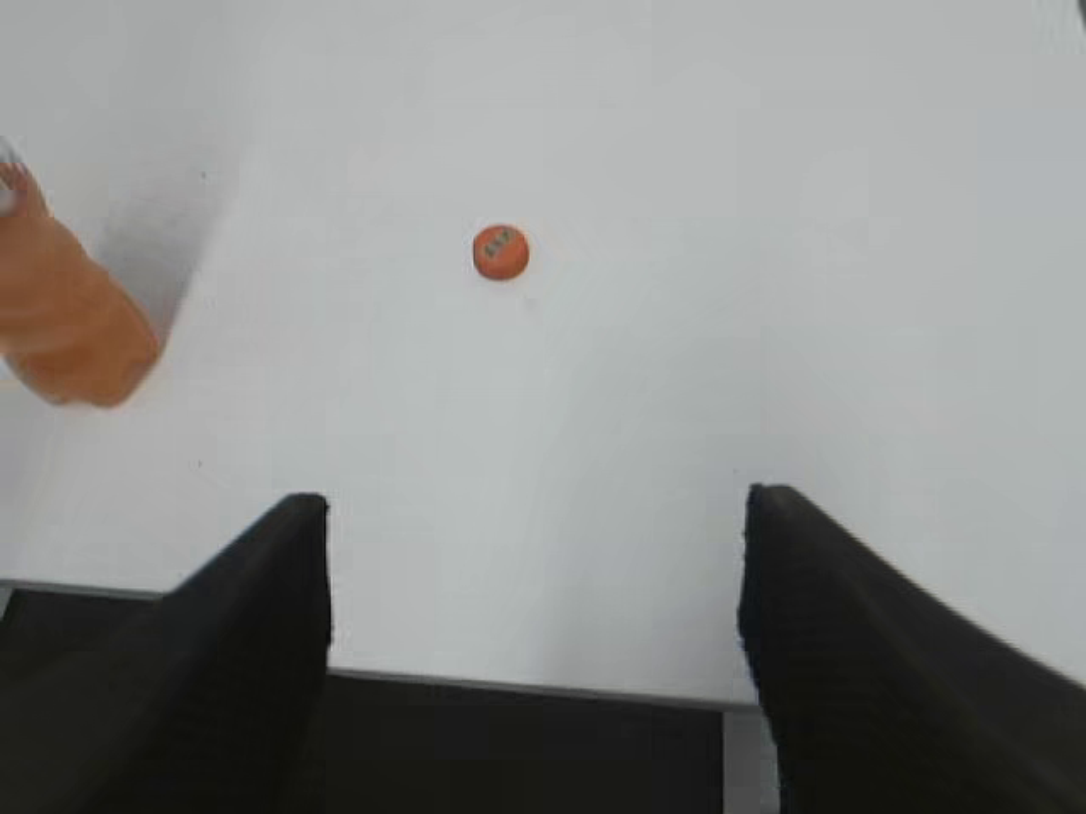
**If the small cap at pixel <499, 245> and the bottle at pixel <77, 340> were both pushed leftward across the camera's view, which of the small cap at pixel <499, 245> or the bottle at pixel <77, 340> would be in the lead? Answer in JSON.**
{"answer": "the bottle"}

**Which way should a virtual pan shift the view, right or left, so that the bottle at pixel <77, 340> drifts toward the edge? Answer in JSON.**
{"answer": "right"}

